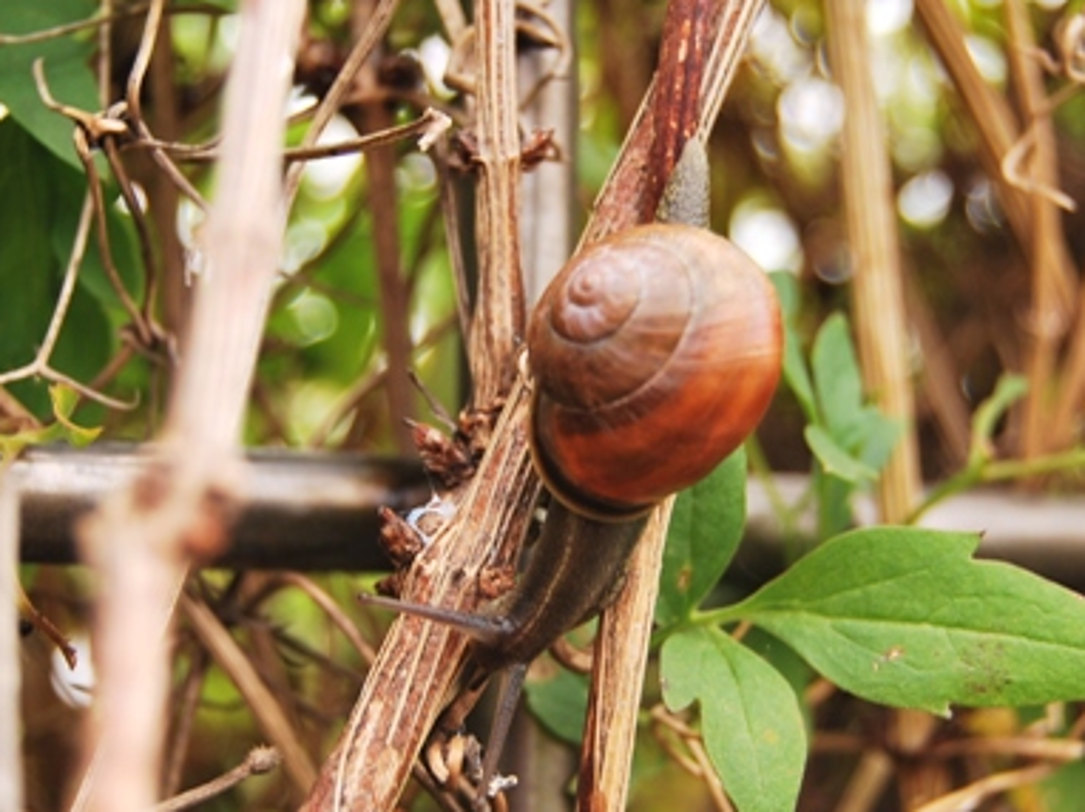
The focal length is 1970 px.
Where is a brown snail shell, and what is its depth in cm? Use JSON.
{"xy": [649, 367], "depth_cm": 14.5}
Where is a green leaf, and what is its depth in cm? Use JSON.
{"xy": [952, 626], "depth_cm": 15.6}
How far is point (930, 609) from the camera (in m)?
0.158
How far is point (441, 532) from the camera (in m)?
0.148
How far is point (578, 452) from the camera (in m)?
0.140
